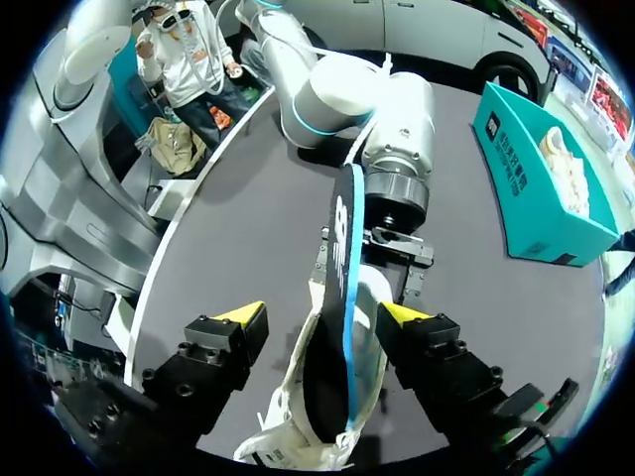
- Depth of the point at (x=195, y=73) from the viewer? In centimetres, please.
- 74.3 centimeters.
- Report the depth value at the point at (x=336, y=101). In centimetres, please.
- 23.0 centimeters.
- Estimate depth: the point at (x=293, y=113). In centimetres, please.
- 29.1 centimeters.
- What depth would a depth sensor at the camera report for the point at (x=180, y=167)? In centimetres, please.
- 128.5 centimeters.
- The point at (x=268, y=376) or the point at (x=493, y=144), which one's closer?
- The point at (x=268, y=376).
